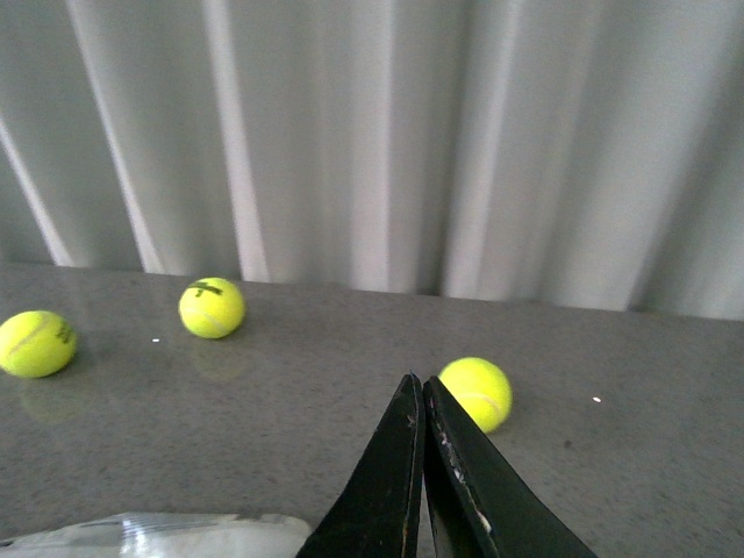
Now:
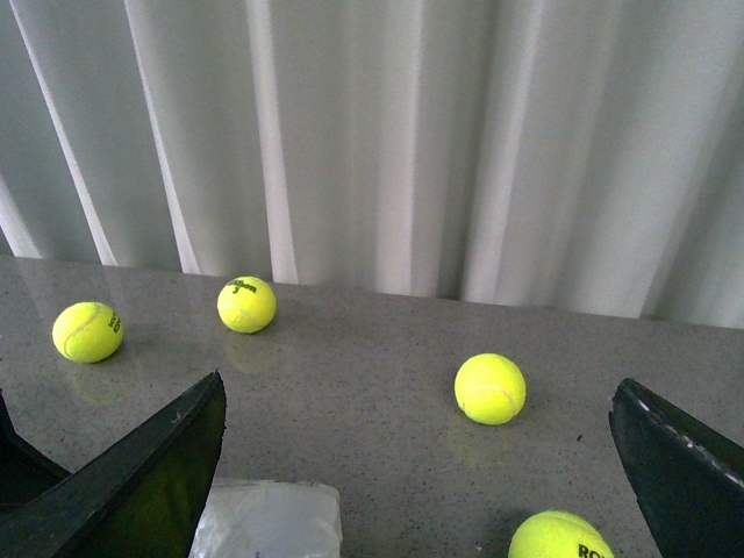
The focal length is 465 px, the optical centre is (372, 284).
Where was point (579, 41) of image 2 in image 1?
[563, 18]
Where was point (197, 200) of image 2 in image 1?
[156, 195]
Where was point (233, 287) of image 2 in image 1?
[196, 290]
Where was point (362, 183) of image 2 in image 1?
[334, 174]
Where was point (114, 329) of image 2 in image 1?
[64, 340]
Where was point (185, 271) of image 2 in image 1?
[147, 270]
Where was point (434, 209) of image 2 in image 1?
[411, 201]
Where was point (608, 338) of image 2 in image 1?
[594, 334]
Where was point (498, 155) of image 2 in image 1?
[477, 142]
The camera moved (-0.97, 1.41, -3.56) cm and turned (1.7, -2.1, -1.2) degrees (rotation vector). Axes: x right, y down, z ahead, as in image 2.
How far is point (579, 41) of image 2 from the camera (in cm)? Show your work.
Same point in image 1: (563, 18)
Lens distortion: small
Corrected for the turn = (563, 18) rotated by (-1.7, 2.1, 1.2) degrees = (585, 36)
Parallax in x = 585 - 579 = 6 px, too small to triangulate
Depth ≈ 48.5 cm
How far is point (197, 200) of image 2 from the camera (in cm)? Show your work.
Same point in image 1: (156, 195)
Lens distortion: small
Corrected for the turn = (156, 195) rotated by (-1.7, 2.1, 1.2) degrees = (179, 206)
Parallax in x = 179 - 197 = -18 px
Pixels from centre = 179 - 372 = -193 px
Depth = (focal length * move right - pixels from centre * move ahead) / parallax = (465 * (-0.97) - (-193) * (-3.56)) / (-18) = (-451.05 - 687.08) / (-18) = -1138.13 / (-18) = 63.2 cm
